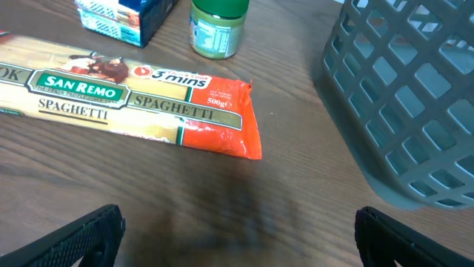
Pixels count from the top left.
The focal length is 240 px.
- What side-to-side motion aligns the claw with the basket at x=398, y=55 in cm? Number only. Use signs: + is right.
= +13.4
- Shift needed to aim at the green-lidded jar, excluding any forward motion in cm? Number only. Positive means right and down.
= -2.3, -7.3
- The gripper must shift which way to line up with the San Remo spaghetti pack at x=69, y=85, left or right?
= left
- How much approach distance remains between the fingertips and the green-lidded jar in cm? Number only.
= 22.1
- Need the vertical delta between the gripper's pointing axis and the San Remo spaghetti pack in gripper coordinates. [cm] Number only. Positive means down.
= -1.9
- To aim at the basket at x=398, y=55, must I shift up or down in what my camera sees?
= up
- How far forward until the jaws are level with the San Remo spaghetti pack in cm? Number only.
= 13.0
